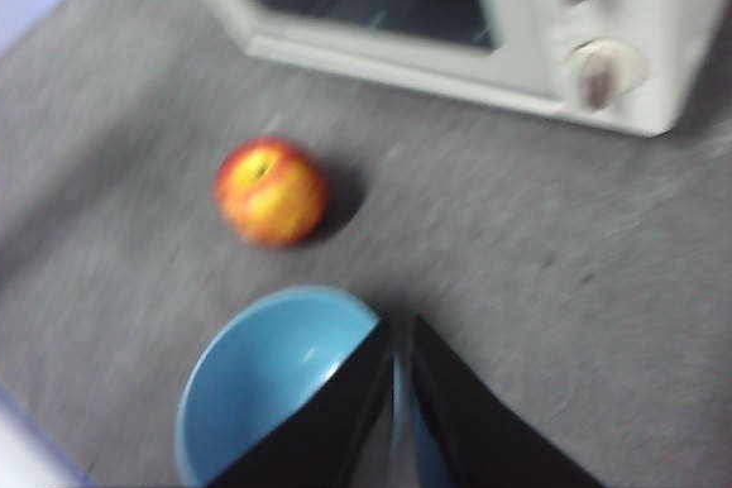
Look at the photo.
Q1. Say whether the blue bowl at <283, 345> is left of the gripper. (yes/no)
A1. Yes

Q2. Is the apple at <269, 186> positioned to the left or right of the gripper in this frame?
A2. Left

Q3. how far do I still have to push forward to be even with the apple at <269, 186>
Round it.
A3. 24 cm

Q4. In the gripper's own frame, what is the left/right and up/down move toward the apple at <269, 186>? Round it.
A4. Left: 8 cm; down: 5 cm

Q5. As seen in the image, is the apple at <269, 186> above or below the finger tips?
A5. Above

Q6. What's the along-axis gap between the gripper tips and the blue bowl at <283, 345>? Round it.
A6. 18 cm

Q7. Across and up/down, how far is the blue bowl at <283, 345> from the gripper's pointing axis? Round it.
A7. Left: 7 cm; down: 13 cm

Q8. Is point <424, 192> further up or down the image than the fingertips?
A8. Up

